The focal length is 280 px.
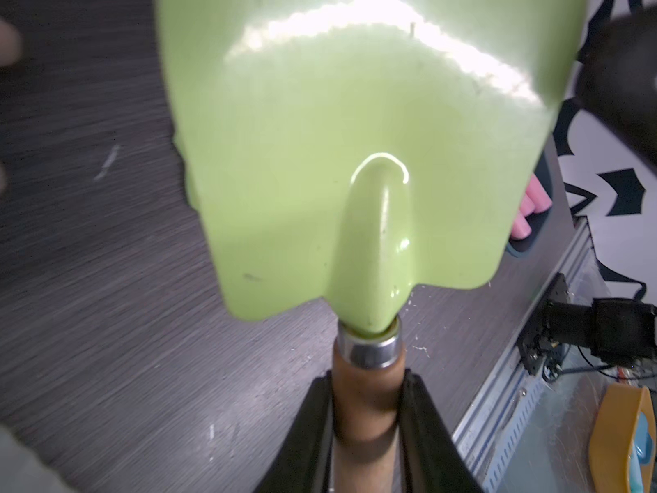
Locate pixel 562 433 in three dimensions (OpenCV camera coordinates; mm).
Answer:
(429, 320, 466)

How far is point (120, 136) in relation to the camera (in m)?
0.18

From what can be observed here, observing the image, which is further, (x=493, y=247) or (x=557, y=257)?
(x=557, y=257)

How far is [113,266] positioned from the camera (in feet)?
0.58

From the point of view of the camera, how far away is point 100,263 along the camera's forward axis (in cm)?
17.4

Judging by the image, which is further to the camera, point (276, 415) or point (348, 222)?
point (276, 415)

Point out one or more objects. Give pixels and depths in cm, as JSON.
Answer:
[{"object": "green shovel", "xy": [357, 149], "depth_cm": 5.4}]

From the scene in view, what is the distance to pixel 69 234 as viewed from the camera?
16.8 cm

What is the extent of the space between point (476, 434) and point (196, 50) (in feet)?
1.46

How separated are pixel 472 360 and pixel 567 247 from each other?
0.38 m

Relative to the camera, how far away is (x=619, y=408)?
51.1cm

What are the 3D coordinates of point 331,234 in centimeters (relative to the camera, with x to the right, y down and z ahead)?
(0.1, -0.3, 6.3)

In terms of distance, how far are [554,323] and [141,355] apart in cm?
53.6

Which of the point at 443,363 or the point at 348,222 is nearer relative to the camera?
the point at 348,222

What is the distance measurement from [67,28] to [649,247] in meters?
0.89

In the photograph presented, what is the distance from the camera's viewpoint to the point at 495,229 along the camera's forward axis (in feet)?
0.20

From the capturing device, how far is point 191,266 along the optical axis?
0.20 metres

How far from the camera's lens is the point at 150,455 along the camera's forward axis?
0.18 metres
